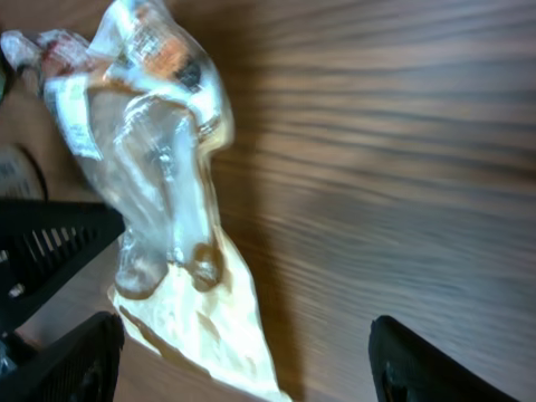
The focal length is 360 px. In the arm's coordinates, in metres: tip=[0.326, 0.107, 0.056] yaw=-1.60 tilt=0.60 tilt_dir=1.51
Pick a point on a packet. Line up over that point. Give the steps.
Packet: pixel (130, 88)
Going straight down, the gripper lands at: (346, 232)
Error right in the picture ≈ -0.090 m
Error up in the picture ≈ 0.052 m
Picture right, in the arm's axes = (cos(yaw), sin(yaw)) = (cos(-1.60), sin(-1.60)) = (-0.029, -1.000)
Picture up, in the arm's axes = (-sin(yaw), cos(yaw)) = (1.000, -0.029)
Move = error right * picture right + error up * picture up = -0.090 * (-0.029, -1.000) + 0.052 * (1.000, -0.029) = (0.055, 0.088) m
Goal = tip + move = (0.326, 0.107) + (0.055, 0.088) = (0.381, 0.195) m
Distance to move = sqrt(0.055^2 + 0.088^2) = 0.104 m
Lined up before the move (within 0.02 m)? 0.104 >= 0.02, so no
